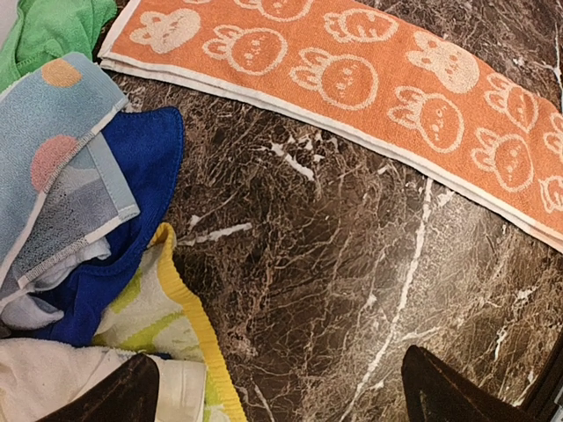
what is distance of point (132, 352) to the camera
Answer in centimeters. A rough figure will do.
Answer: about 19cm
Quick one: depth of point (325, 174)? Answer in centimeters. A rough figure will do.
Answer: about 21cm
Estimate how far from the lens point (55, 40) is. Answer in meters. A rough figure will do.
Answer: about 0.20m
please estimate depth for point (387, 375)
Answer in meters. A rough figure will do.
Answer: about 0.20m
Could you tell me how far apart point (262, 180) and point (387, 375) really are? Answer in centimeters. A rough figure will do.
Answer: about 18cm
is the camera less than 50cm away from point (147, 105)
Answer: yes
